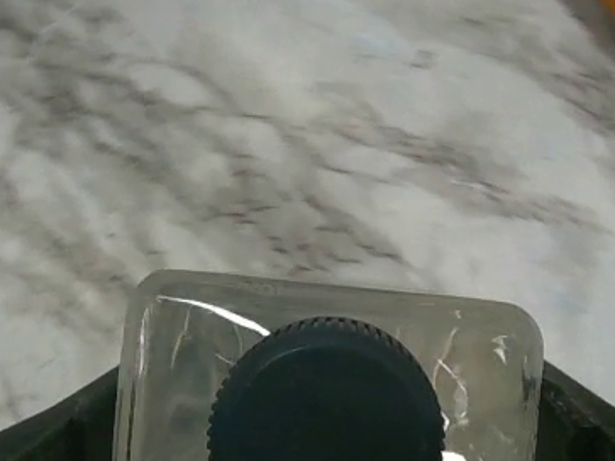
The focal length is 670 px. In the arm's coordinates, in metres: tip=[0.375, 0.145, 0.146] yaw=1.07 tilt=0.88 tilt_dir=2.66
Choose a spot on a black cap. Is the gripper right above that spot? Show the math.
Black cap: at (324, 443)
Where the gripper would land: (333, 366)
Error right in the picture ≈ 0.001 m
Error up in the picture ≈ -0.005 m
Picture right, in the arm's axes = (cos(yaw), sin(yaw)) = (cos(1.07), sin(1.07)) = (0.480, 0.877)
Picture up, in the arm's axes = (-sin(yaw), cos(yaw)) = (-0.877, 0.480)
Move = error right × picture right + error up × picture up = 0.001 × (0.480, 0.877) + (-0.005) × (-0.877, 0.480) = (0.005, -0.002) m
New position = tip + move = (0.375, 0.145) + (0.005, -0.002) = (0.380, 0.143) m
Distance to move = √(0.005² + (-0.002)²) = 0.005 m
Lined up (within 0.02 m)? 0.005 < 0.02, so yes
